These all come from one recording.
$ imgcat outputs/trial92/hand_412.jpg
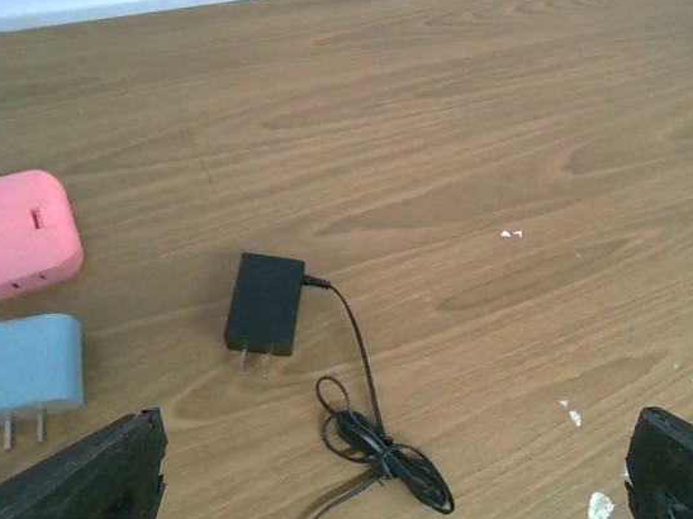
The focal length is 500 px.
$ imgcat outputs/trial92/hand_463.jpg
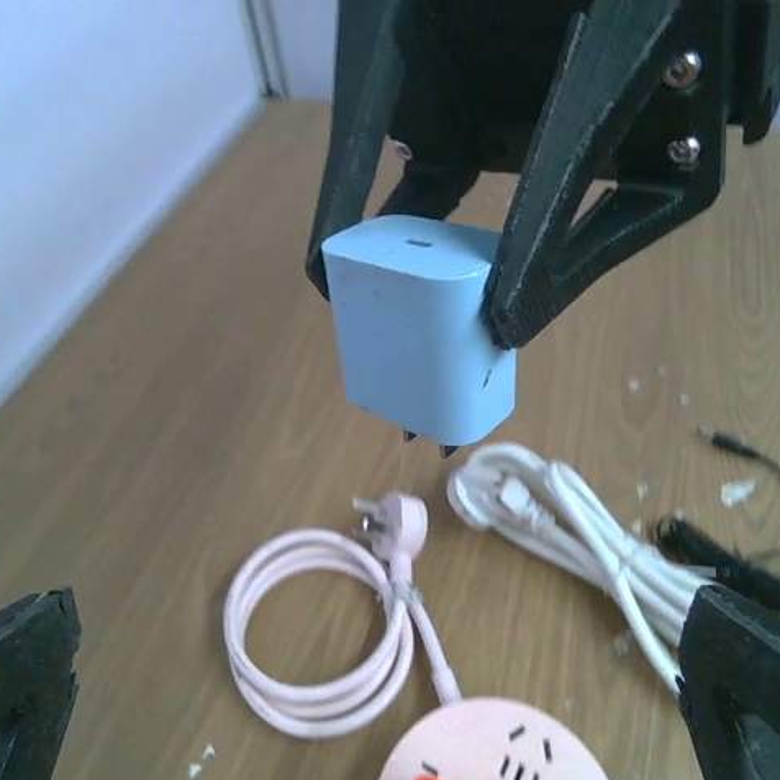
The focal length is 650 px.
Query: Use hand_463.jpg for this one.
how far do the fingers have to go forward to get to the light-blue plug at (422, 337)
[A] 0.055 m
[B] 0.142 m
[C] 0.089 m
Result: [A] 0.055 m
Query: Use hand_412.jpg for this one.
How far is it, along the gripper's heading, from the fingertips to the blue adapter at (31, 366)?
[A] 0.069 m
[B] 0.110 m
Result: [B] 0.110 m
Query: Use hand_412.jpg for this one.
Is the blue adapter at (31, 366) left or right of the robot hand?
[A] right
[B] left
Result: [B] left
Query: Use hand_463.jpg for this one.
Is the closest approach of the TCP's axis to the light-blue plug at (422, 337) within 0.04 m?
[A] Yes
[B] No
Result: [A] Yes
